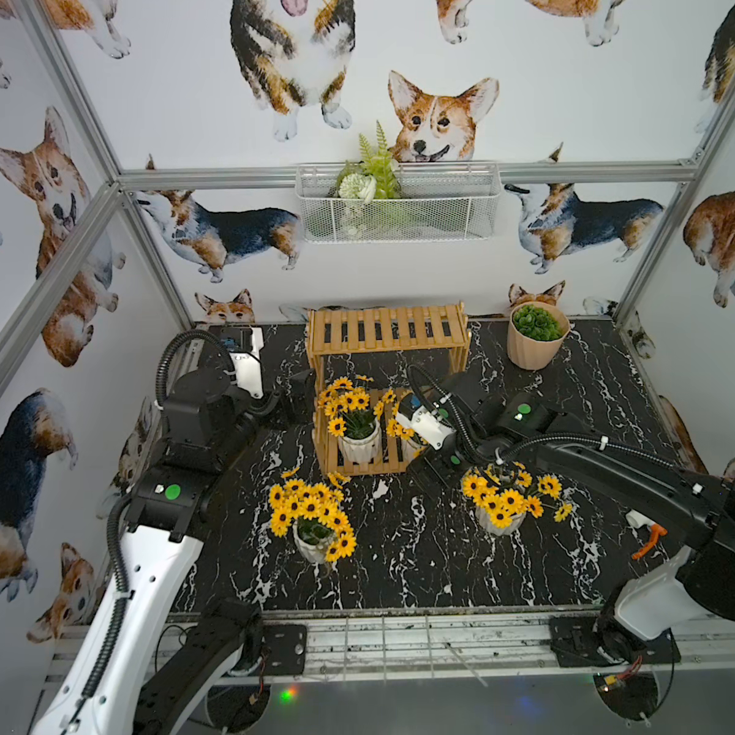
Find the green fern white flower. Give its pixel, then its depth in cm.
(375, 176), 83.5 cm
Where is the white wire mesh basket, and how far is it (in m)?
(452, 201), 0.860 m
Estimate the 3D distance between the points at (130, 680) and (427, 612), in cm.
52.5
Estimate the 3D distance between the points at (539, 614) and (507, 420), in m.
0.46
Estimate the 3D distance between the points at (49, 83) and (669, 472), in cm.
109.2
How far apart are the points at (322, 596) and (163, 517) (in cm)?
45.9
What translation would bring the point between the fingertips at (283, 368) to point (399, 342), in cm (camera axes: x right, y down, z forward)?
17.9, -4.4, 13.6
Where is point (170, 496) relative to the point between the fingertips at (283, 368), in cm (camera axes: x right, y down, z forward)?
-6.1, 12.5, -22.8
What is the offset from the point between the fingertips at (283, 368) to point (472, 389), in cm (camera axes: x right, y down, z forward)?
26.9, 2.7, -8.2
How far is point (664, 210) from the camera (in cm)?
103.8
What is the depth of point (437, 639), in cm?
76.5
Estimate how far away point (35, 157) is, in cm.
73.6
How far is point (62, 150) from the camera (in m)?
0.81
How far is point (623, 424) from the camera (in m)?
1.04
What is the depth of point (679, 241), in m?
1.04
